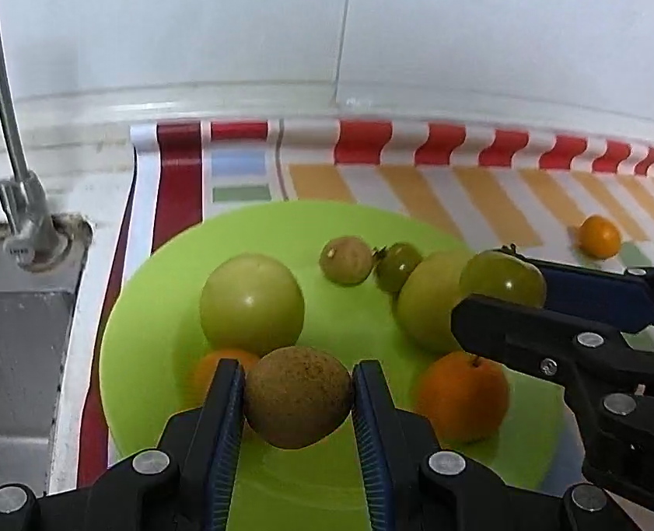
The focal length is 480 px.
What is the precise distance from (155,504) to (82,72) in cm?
32.3

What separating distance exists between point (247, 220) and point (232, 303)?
3.61 inches

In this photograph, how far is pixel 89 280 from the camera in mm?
254

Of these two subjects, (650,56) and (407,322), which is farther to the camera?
(650,56)

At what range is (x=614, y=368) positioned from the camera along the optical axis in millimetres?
91

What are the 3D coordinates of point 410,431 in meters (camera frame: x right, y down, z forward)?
(0.017, 0.033, 0.091)

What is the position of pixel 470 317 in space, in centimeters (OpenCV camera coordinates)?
(4.3, 1.5, 13.6)

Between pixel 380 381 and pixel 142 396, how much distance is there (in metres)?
0.12

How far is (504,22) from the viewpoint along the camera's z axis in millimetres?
336

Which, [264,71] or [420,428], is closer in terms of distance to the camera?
[420,428]

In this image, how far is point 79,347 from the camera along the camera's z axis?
21.8 centimetres

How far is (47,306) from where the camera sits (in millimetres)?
255

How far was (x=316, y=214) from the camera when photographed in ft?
0.95

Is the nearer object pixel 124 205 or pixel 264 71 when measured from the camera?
pixel 124 205

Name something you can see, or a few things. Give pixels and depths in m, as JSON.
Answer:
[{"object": "lime-green plate", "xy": [303, 510], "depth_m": 0.161}, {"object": "small brown fruit", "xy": [347, 260], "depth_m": 0.251}, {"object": "gooseneck tap", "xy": [0, 92], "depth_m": 0.202}, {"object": "brown speckled fruit", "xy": [296, 406], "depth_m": 0.105}, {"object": "pale green fruit", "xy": [250, 304], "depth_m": 0.197}]

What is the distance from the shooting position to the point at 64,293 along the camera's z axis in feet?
0.86

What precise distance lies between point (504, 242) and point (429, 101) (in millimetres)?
136

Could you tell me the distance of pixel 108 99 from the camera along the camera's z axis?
12.26 inches
